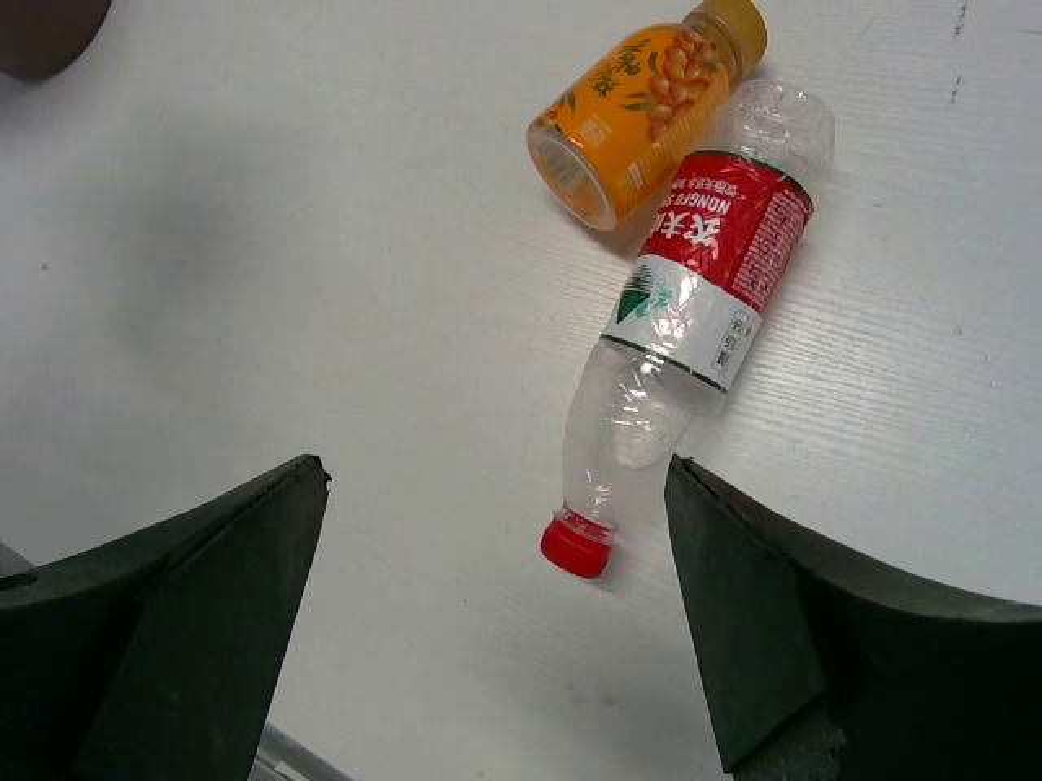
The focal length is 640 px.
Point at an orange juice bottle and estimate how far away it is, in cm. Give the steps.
Location: (609, 142)
Opposite edges: (610, 52), (693, 142)
Span in pixels = sqrt((693 - 610)^2 + (142 - 52)^2) = 122 px
True span ≈ 5.5 cm
Depth = focal length * true span / span in pixels = 640 * 5.5 / 122 = 28.9 cm
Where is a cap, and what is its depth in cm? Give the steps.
Location: (583, 557)
Opposite edges: (544, 535), (606, 566)
Span in pixels = sqrt((606 - 544)^2 + (566 - 535)^2) = 69 px
True span ≈ 3.1 cm
Depth = focal length * true span / span in pixels = 640 * 3.1 / 69 = 28.8 cm
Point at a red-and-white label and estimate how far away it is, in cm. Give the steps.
Location: (733, 215)
Opposite edges: (667, 359), (756, 163)
Span in pixels = sqrt((756 - 667)^2 + (359 - 163)^2) = 215 px
True span ≈ 8.8 cm
Depth = focal length * true span / span in pixels = 640 * 8.8 / 215 = 26.2 cm
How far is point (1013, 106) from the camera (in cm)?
28.4
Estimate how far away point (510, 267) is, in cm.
36.1
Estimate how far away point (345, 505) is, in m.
0.38
